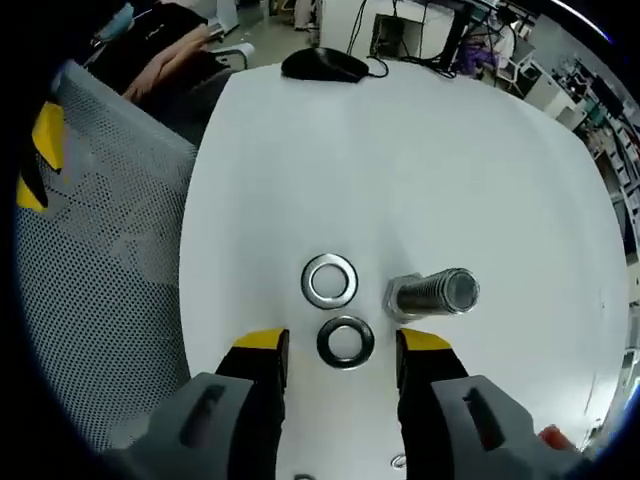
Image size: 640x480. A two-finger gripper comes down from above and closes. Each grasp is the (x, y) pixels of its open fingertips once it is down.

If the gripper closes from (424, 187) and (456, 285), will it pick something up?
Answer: No

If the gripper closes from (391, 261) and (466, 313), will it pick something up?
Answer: Yes

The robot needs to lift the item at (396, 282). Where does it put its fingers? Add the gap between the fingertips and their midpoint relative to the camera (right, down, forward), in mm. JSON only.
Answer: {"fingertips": [[390, 275], [460, 314]], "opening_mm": 46, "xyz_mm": [47, 28, 95]}

